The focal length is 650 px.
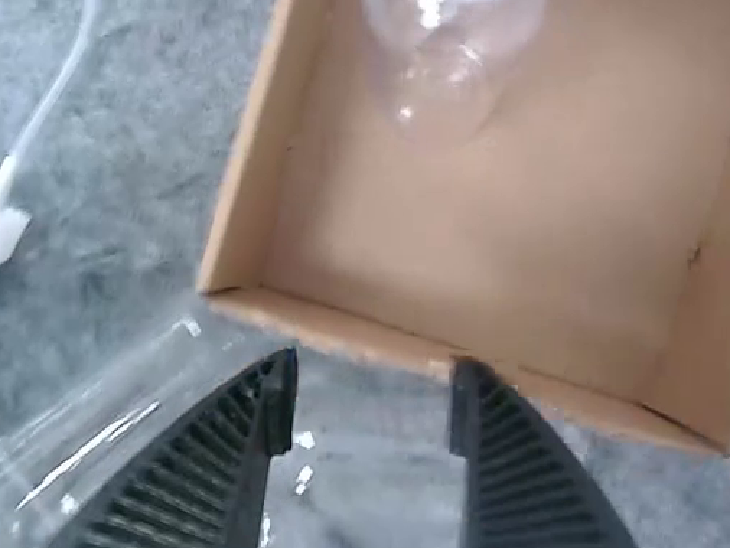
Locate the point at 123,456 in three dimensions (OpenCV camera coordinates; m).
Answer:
(-0.083, 0.063, 0.225)

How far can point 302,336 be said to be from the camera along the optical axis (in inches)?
6.89

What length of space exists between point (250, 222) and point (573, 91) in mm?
121

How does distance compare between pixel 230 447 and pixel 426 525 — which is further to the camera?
pixel 426 525

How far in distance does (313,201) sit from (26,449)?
0.130 m

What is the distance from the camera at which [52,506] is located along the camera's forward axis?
224 mm

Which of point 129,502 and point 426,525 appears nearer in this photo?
point 129,502

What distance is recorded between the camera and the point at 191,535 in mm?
84

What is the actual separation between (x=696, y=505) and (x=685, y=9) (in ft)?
0.562

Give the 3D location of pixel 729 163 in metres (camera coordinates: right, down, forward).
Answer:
(0.123, -0.037, 0.220)

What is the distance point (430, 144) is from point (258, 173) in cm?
6.6

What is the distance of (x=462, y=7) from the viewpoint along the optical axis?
137 mm

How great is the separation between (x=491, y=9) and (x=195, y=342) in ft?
0.482

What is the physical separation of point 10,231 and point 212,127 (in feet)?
0.246

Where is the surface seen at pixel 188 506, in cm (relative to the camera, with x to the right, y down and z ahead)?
(-2.4, 3.2, 8.9)

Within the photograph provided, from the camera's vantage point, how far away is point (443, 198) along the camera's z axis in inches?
8.90

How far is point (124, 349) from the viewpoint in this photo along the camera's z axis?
0.227m

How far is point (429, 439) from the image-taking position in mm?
224

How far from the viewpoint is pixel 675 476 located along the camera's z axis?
0.223 meters

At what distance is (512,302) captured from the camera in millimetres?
224
